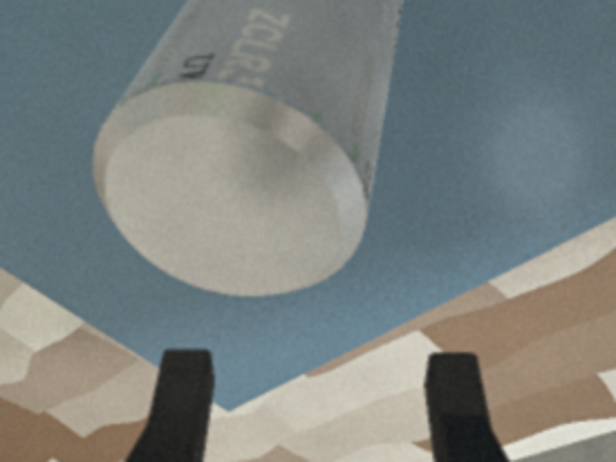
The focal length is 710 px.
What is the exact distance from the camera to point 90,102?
291 millimetres

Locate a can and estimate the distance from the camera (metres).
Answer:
(267, 93), 0.115 metres

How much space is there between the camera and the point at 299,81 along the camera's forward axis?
0.121 metres

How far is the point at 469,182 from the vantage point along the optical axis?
0.286 m

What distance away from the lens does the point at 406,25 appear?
0.793 feet

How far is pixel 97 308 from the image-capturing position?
39.3 cm

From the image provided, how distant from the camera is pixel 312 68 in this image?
0.125 metres
